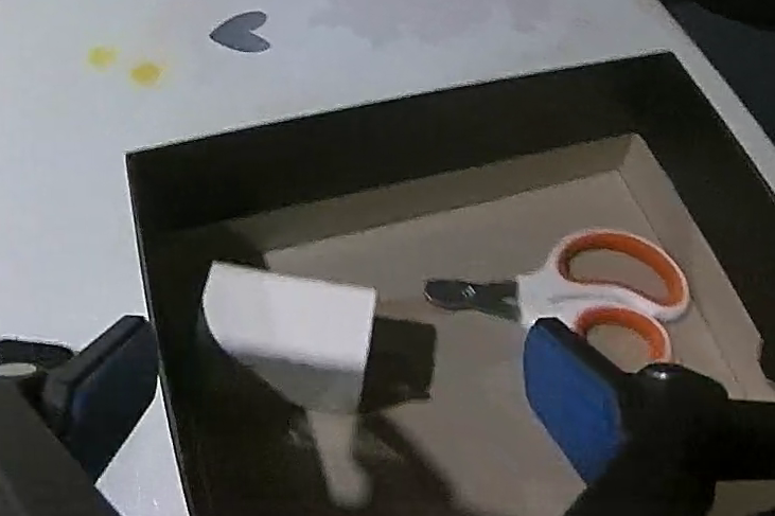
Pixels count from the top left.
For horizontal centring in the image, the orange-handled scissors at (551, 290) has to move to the left.
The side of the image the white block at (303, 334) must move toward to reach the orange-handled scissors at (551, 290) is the right.
